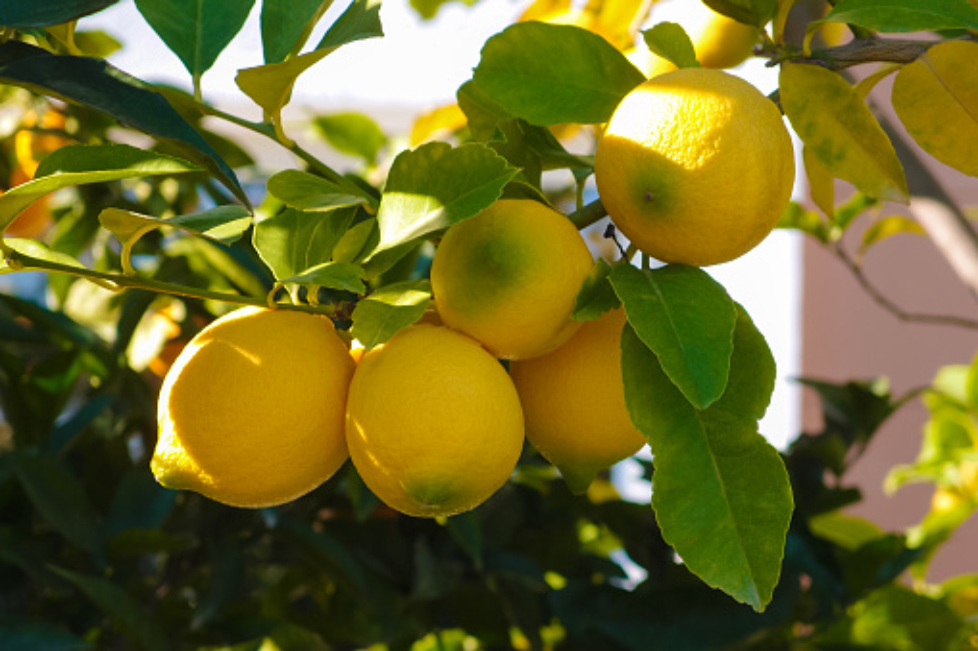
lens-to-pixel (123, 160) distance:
0.51 m
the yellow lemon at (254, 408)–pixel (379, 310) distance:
0.06 m
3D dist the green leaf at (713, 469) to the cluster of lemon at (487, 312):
0.09 m
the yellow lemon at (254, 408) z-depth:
0.53 m
